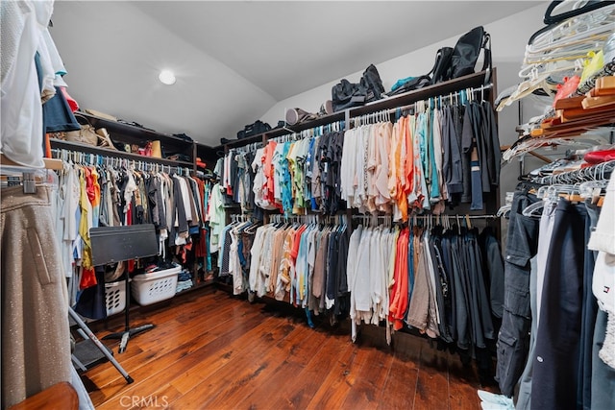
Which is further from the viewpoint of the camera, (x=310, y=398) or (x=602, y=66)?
(x=310, y=398)

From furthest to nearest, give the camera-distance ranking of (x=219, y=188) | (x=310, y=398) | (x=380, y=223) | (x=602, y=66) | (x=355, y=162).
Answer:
(x=219, y=188), (x=380, y=223), (x=355, y=162), (x=310, y=398), (x=602, y=66)

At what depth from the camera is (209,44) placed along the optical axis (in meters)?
1.99

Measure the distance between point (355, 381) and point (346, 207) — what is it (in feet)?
4.11

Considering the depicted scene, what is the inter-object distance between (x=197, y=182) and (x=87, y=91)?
1306 millimetres

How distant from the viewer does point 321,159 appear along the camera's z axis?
185 centimetres

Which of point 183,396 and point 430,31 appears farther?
point 430,31

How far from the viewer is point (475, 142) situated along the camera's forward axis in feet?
4.45

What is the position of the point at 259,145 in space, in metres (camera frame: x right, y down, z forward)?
(-0.59, -0.74, 2.62)

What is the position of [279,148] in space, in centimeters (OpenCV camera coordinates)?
(-29, -58, 218)

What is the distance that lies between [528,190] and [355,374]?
60.8 inches

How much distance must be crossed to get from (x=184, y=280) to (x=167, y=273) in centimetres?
39

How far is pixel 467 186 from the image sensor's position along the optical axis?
136 centimetres

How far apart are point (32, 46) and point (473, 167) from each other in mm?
2029

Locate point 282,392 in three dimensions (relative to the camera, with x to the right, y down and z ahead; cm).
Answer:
(-16, 117, 133)

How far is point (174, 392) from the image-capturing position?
1338mm

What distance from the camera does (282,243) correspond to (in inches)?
83.5

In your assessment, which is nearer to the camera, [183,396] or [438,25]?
[183,396]

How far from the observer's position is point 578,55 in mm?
794

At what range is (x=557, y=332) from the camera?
645 millimetres

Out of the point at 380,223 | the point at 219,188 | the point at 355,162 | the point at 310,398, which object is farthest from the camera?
the point at 219,188

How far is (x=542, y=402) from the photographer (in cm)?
65

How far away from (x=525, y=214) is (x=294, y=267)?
162 cm
